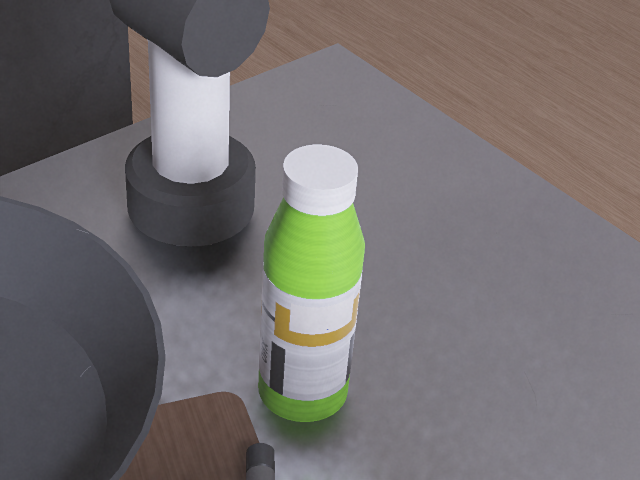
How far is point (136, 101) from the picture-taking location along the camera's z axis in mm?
2040

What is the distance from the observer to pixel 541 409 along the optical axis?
545mm

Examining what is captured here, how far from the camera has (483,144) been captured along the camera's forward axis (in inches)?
27.80

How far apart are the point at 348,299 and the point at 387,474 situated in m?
0.08

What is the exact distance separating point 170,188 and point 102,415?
0.14 meters

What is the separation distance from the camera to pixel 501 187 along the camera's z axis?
2.212ft

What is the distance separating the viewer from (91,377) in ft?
1.75

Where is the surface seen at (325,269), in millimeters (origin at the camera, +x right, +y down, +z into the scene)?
(2, 12, 469)

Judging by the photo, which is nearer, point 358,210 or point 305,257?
point 305,257

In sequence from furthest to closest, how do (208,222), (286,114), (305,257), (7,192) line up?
1. (286,114)
2. (7,192)
3. (208,222)
4. (305,257)

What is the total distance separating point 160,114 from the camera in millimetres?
580

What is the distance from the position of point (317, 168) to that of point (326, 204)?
16 millimetres

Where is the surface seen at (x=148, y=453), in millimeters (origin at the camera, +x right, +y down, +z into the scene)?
(-76, 95, 508)

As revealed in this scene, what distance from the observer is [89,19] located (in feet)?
3.29

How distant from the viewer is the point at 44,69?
3.280 feet

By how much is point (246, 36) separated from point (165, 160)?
0.278 feet

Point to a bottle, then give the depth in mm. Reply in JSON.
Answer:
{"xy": [311, 286], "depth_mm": 474}

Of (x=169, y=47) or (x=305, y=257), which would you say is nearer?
(x=305, y=257)
